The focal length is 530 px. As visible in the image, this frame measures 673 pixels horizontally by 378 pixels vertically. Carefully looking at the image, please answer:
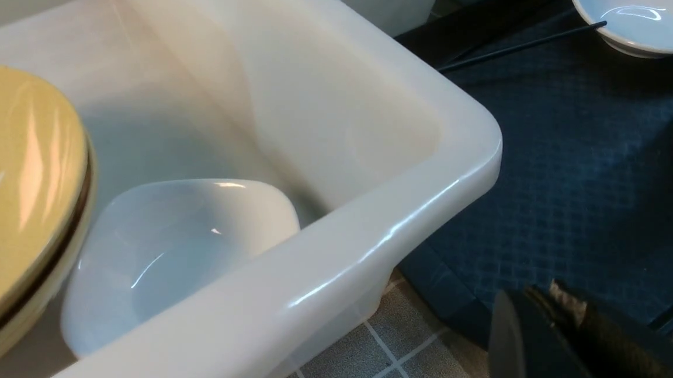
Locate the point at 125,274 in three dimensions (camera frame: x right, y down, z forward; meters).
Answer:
(-0.122, 0.050, 0.307)

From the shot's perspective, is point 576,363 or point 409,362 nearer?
point 576,363

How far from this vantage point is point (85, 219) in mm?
270

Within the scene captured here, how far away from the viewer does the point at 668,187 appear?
37.3cm

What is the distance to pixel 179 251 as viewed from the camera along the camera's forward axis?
0.327 metres

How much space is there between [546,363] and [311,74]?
226 millimetres

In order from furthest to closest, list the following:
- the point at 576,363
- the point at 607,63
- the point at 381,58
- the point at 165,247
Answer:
the point at 607,63 > the point at 165,247 > the point at 381,58 > the point at 576,363

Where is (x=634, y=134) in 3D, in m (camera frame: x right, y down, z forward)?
(0.228, -0.042, 0.406)

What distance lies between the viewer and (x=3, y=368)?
11.98 inches

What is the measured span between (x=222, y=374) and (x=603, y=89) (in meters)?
0.407

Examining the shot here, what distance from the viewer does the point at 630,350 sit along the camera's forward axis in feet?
0.293

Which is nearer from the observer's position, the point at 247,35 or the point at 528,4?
the point at 247,35

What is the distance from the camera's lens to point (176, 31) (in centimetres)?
44.7

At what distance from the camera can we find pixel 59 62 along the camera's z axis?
48.8 centimetres

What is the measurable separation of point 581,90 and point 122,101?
385 millimetres

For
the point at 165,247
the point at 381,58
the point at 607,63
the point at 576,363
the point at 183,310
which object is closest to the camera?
the point at 576,363

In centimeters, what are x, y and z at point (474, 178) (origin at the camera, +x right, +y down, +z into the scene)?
(5.2, -0.4, 20.0)

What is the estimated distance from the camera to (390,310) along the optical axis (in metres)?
0.321

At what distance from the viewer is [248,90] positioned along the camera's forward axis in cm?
37.2

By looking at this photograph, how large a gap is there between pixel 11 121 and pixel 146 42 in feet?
0.675

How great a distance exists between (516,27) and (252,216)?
0.325 m

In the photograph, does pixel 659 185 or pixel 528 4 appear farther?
pixel 528 4
